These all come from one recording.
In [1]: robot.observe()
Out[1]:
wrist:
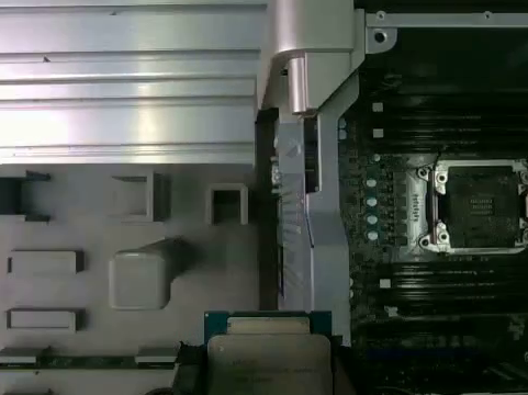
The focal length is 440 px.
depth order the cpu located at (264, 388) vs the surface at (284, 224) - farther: The surface at (284, 224).
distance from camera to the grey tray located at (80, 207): 347 mm.
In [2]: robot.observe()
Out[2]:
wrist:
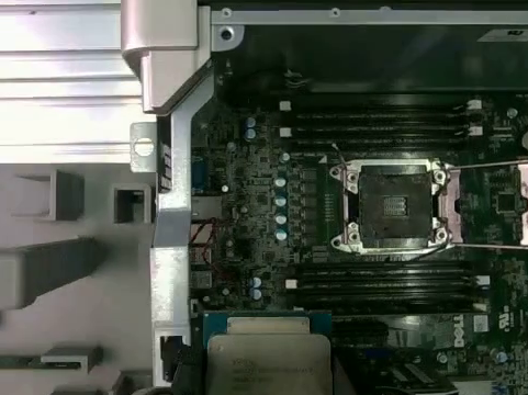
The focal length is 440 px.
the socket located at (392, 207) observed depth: 351 mm.
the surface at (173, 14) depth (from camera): 194 mm.
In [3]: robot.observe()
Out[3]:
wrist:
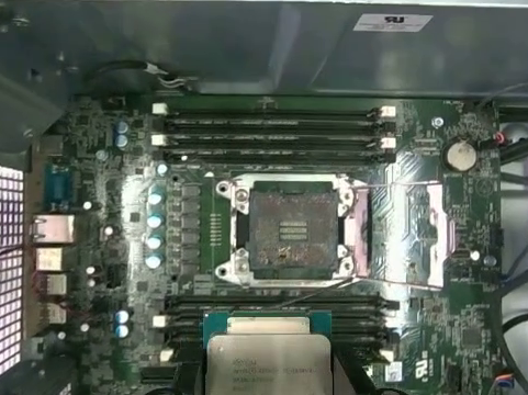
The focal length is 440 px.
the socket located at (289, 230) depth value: 293 mm.
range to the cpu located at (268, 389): 149 mm.
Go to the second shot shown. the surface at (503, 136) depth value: 362 mm.
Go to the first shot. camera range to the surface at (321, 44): 200 mm.
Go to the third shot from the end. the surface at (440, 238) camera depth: 350 mm.
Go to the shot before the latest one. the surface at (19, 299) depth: 210 mm.
